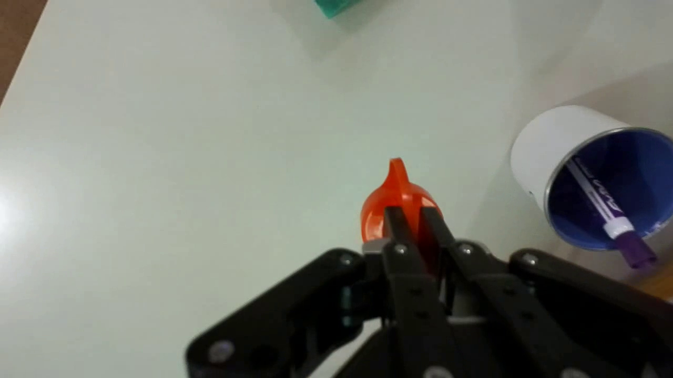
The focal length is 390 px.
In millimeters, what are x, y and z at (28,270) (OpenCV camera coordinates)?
(-353, 91, 439)

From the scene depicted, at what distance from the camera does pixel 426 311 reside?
90mm

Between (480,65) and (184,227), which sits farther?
(184,227)

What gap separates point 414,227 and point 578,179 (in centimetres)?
22.9

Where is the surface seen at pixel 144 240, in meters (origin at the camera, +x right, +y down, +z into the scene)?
(-0.209, 0.054, 0.416)

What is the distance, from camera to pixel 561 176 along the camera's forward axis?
1.115 feet

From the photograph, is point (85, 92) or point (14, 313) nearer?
point (85, 92)

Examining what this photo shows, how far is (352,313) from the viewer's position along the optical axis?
0.402 ft

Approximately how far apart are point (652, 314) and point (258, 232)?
1.155ft

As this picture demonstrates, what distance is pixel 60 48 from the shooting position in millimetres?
332

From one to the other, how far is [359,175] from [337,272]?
0.873 feet

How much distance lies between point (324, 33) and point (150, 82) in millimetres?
161

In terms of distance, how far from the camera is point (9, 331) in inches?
19.07

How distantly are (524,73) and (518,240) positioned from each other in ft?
0.564

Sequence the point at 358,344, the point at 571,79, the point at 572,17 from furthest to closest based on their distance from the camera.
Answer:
the point at 358,344 > the point at 571,79 > the point at 572,17

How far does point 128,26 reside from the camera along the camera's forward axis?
1.058 ft

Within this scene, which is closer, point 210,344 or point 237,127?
point 210,344

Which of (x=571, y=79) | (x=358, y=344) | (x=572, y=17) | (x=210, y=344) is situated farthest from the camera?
(x=358, y=344)

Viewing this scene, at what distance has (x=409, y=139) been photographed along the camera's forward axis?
1.175 ft

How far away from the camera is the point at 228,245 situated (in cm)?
41.6

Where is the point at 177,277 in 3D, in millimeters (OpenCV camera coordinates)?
(-182, 99, 437)

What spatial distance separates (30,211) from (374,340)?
45.7 cm

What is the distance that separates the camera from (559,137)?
29.3 cm
